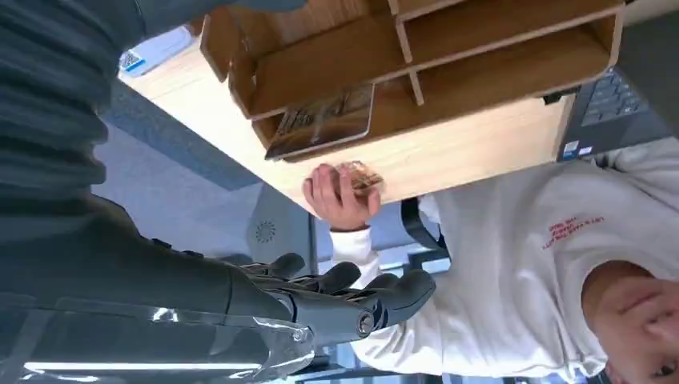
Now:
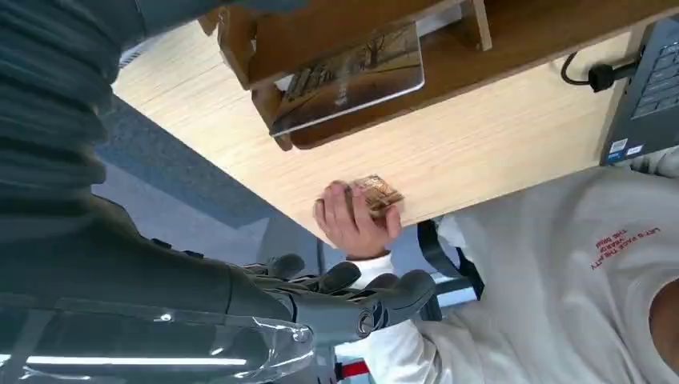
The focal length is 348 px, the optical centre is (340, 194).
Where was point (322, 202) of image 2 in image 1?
[310, 180]
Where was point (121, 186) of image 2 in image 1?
[120, 145]
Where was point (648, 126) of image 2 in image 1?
[594, 133]
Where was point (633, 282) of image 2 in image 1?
[574, 262]
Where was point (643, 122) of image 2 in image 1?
[590, 129]
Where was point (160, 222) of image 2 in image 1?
[156, 182]
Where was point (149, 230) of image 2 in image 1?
[145, 189]
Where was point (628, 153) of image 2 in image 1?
[580, 152]
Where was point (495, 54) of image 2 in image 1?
[427, 107]
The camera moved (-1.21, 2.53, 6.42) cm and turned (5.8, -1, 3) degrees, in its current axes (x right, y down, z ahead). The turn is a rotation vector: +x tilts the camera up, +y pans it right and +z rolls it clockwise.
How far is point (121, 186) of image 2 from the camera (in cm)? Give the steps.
Same point in image 1: (120, 145)
Lens distortion: small
Without the rotation = (120, 145) rotated by (-5.8, 1, -3) degrees = (129, 192)
Disparity in x = 129 − 121 = 8 px, too small to triangulate
Depth by eye ≈ 165.4 cm
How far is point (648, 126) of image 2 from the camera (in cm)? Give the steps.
Same point in image 1: (594, 133)
Lens distortion: small
Without the rotation = (594, 133) rotated by (-5.8, 1, -3) degrees = (597, 155)
Disparity in x = 597 − 648 = -51 px
Pixels from centre = 597 − 340 = 257 px
Depth = (focal length × move right − pixels from centre × move ahead) / disparity = (348 × (-1.21) − 257 × 6.42) / (-51) = (-421.08 − 1649.94) / (-51) = -2071.02 / (-51) = 40.6 cm
